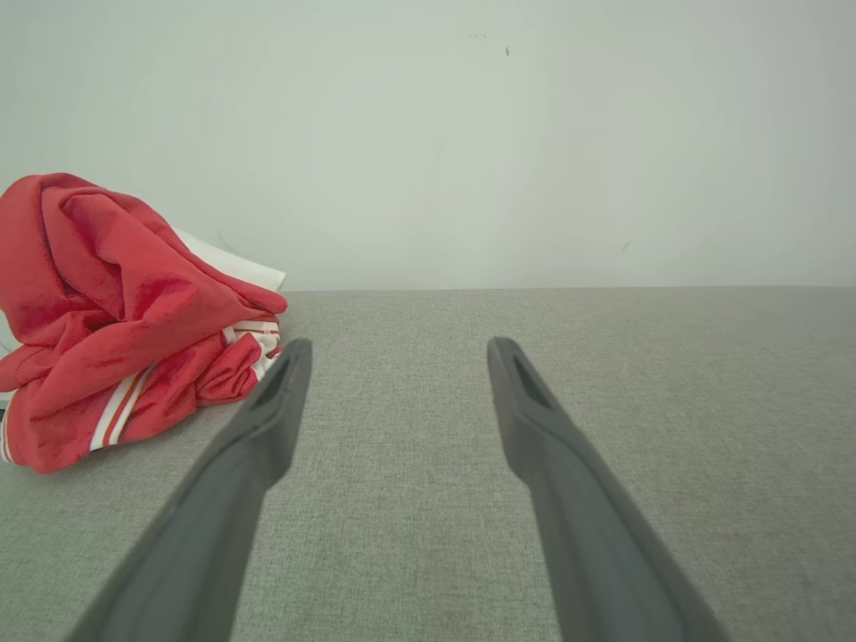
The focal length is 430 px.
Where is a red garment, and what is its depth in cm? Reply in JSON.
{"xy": [145, 331], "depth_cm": 25.2}
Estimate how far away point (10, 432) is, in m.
0.257
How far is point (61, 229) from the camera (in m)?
0.273
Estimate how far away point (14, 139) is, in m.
0.581
